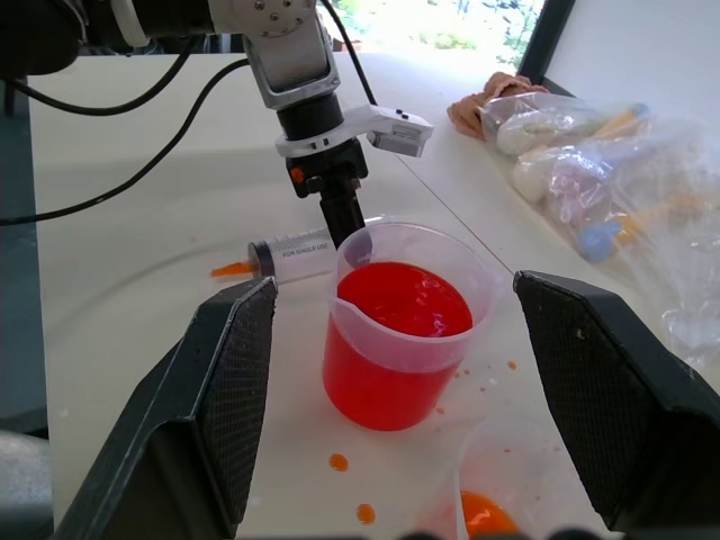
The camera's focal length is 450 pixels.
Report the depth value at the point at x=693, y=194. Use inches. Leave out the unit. 18.8
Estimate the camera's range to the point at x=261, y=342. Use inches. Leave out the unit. 3.4
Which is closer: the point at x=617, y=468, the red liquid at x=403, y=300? point at x=617, y=468
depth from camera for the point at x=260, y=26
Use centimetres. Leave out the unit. 25.1
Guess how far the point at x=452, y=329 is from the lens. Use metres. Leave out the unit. 0.262
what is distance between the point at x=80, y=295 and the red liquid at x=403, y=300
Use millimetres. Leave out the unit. 240
